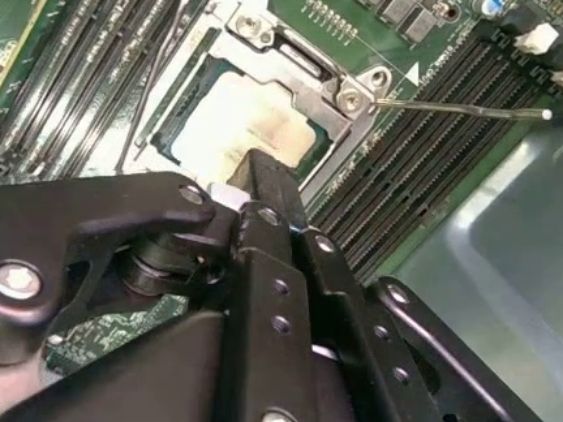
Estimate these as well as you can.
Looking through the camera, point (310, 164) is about 20 cm away.
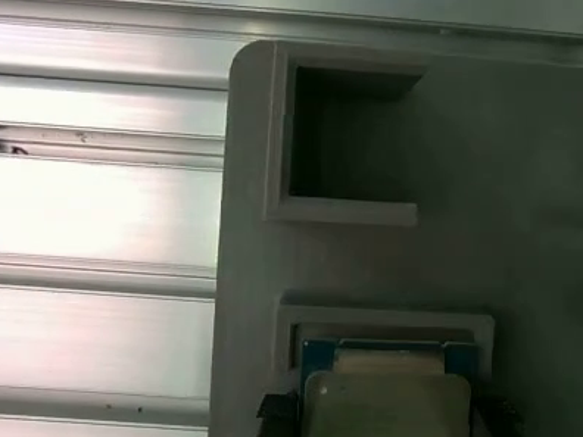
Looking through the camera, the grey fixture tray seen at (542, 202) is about 17 cm away.
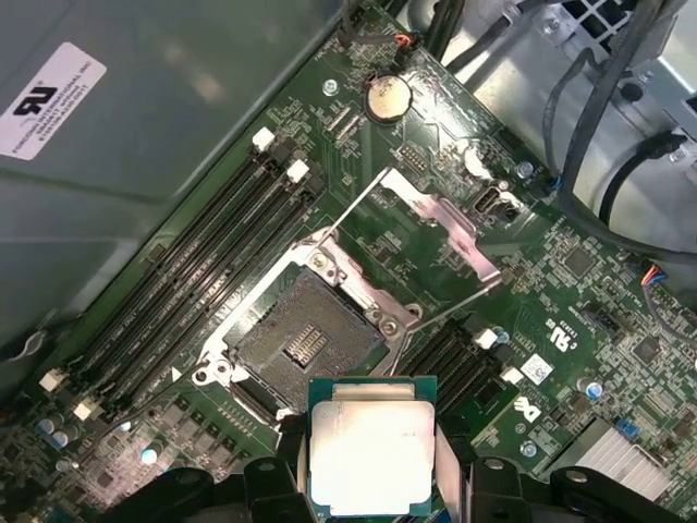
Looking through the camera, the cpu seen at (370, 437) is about 14 cm away.
